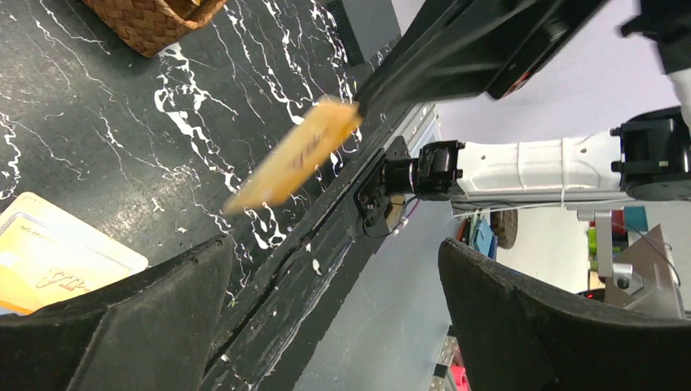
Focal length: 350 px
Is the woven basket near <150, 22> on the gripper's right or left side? Left.
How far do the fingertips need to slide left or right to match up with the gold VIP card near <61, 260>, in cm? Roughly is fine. 20 cm left.
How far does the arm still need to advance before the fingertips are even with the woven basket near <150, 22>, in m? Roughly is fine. Around 0.20 m.
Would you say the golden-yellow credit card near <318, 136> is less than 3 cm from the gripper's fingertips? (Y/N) N.
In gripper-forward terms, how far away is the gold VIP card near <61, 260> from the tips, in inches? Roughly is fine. Around 2 in.
